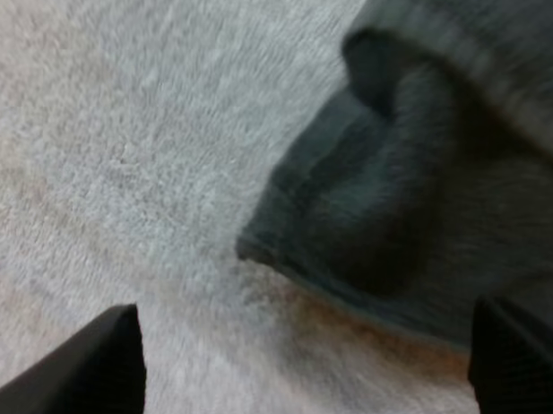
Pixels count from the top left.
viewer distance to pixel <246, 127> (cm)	24.2
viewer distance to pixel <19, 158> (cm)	26.6
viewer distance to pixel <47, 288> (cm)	25.7
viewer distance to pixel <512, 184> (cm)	20.9
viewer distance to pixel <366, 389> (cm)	22.0
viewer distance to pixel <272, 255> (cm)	22.1
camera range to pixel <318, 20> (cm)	23.9
